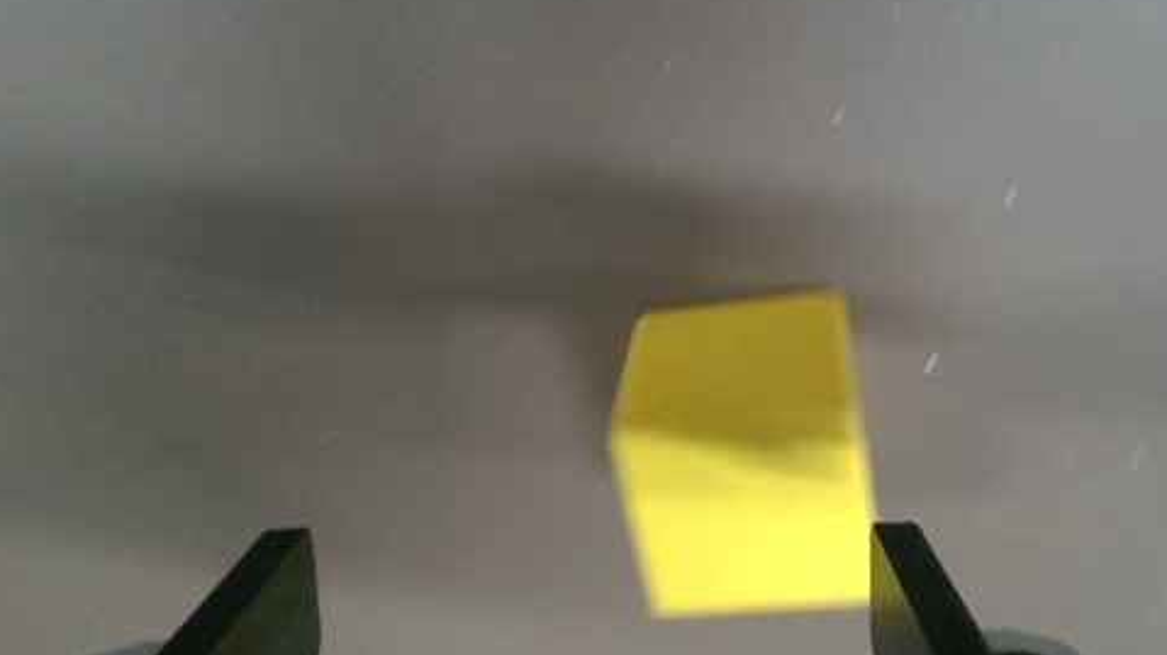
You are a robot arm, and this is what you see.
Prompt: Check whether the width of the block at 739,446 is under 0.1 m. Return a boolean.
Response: True

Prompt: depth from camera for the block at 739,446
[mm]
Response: 191

